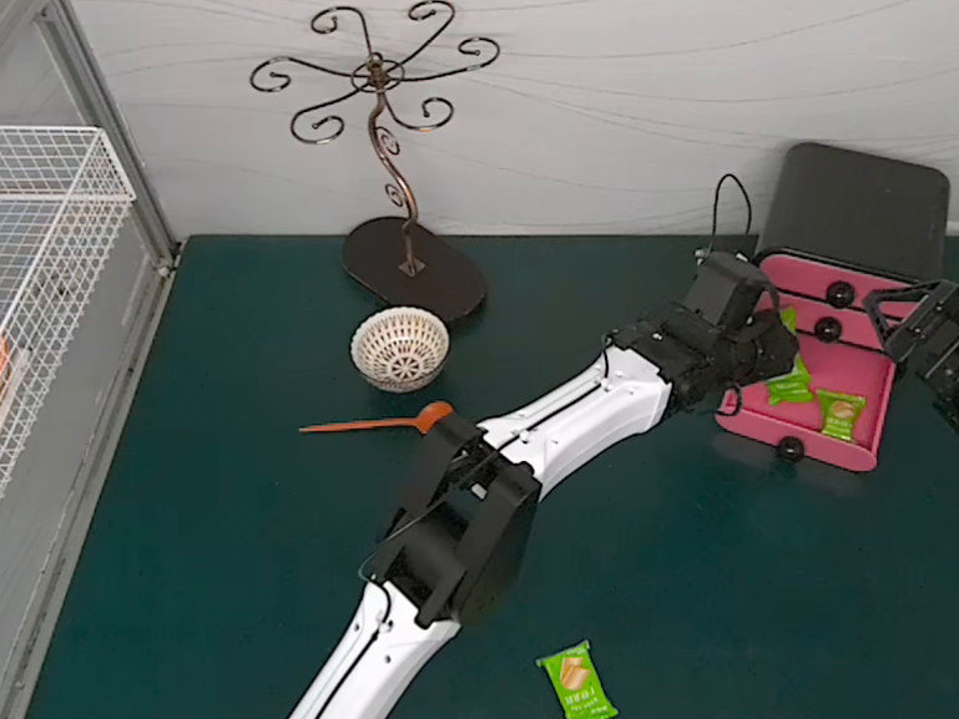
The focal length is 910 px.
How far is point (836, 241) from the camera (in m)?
1.015
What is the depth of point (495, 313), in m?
1.171
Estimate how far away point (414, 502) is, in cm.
64.9
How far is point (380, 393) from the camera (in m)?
1.069
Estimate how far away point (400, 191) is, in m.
1.068
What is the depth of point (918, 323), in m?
0.637
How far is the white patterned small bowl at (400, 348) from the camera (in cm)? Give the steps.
Real span ≈ 10.8 cm
Edge pixels: (380, 389), (421, 308)
Span in the image = √((421 − 380)² + (389 − 308)²) = 91 px
Distance from the camera = focal length × real span / span in the image = 910 × 10.8 / 91 = 108.0 cm
